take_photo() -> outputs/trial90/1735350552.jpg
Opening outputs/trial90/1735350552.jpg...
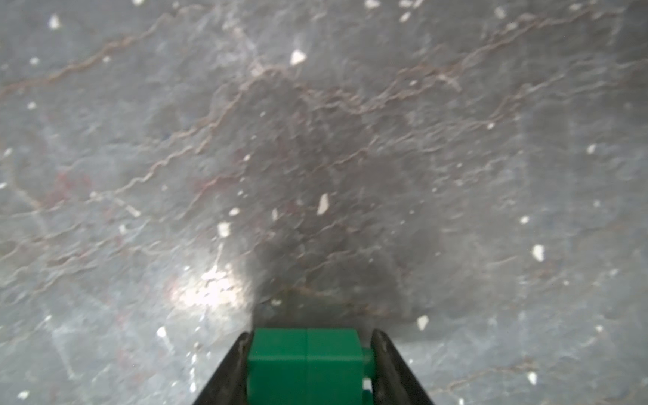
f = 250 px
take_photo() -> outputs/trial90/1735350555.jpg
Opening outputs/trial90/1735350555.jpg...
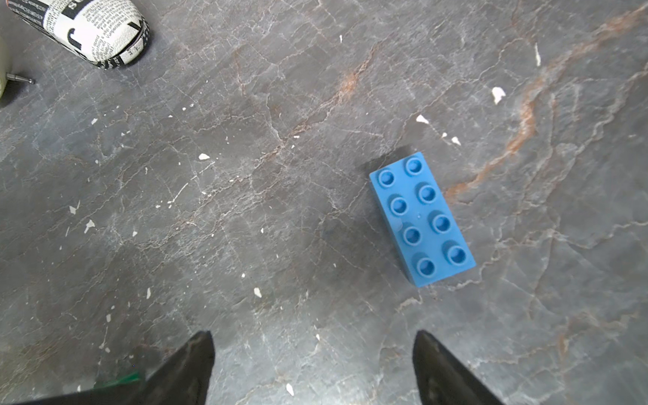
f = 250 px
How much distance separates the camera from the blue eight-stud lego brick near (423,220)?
5 in
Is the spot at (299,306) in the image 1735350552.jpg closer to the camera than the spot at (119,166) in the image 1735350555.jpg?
yes
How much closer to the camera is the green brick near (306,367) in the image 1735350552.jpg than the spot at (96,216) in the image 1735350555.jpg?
5 in
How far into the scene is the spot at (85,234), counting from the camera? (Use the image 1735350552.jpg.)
3 in
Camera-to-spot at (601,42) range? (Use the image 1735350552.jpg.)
3 in
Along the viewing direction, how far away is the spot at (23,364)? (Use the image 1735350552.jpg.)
4 in
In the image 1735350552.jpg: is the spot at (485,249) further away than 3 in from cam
yes
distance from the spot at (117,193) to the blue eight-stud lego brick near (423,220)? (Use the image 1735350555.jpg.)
9 in
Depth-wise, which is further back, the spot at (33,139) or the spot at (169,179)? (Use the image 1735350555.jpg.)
the spot at (33,139)
